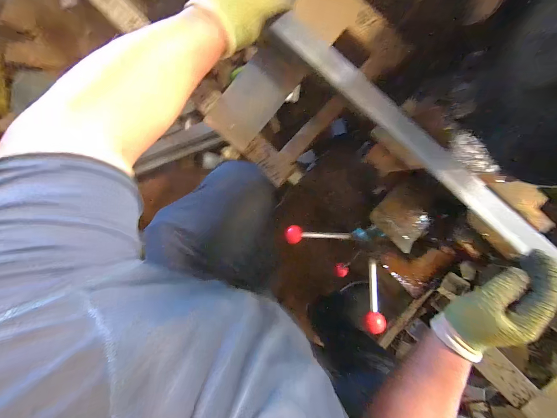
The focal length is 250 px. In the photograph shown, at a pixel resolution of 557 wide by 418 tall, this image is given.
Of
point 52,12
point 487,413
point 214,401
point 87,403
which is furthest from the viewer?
point 52,12

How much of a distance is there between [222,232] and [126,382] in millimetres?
309

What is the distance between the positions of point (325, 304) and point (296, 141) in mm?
366

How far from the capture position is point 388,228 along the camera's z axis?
1.447ft

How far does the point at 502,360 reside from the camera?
1.391 ft

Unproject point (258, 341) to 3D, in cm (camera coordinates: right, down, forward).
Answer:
(-2.4, 15.9, 29.4)

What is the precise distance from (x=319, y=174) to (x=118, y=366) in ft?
1.35

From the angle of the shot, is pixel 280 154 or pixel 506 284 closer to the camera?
pixel 506 284

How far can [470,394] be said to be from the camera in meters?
0.73

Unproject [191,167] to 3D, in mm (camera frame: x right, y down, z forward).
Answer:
(-338, -163, 956)

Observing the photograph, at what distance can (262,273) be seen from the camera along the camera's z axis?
1.524 ft

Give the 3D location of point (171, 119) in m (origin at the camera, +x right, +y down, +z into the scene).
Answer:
(-0.150, -0.125, 0.344)

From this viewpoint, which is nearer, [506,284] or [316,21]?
[506,284]

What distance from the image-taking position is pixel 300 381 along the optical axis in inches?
11.93

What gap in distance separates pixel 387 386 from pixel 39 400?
0.47 metres

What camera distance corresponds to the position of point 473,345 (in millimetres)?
343

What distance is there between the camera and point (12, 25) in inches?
40.82

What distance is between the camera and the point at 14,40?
1036mm

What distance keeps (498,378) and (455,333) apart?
182 mm

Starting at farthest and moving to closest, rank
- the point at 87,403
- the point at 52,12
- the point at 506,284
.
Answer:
1. the point at 52,12
2. the point at 506,284
3. the point at 87,403

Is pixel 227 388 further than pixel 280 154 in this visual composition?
No

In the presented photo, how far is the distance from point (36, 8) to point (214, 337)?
1.62 metres

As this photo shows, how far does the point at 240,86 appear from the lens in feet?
1.62
